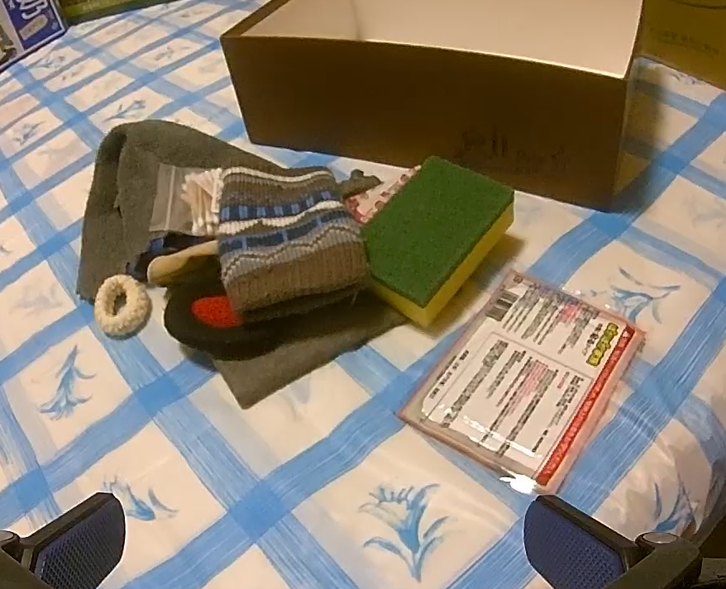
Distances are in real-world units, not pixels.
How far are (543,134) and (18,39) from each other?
97.5 cm

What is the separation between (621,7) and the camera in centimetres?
54.9

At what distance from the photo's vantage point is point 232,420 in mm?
373

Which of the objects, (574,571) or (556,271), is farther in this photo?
(556,271)

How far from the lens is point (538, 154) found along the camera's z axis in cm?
45.7

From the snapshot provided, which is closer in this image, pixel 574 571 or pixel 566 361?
pixel 574 571

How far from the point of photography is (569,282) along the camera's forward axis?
0.416 meters

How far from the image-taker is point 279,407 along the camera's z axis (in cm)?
37.7

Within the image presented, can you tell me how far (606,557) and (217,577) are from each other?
262mm

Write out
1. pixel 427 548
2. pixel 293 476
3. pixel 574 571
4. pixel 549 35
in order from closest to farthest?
pixel 574 571
pixel 427 548
pixel 293 476
pixel 549 35

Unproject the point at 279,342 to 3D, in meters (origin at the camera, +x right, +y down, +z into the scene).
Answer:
(-0.053, 0.031, 0.397)

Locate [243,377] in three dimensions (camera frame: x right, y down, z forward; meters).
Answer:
(-0.076, 0.052, 0.386)

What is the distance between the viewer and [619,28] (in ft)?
1.860

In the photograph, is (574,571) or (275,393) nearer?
(574,571)

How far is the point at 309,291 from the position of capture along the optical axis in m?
0.374

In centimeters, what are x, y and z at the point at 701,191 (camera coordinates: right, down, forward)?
(28.8, -9.3, 46.7)

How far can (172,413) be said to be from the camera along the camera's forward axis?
38.1cm

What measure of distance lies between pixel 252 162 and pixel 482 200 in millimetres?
199

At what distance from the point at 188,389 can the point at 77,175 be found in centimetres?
34.7

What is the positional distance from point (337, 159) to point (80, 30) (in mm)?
757

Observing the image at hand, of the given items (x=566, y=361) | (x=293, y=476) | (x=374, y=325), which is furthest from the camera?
(x=374, y=325)

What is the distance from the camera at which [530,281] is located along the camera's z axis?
42.1 cm

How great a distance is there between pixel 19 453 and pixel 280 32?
0.458 meters
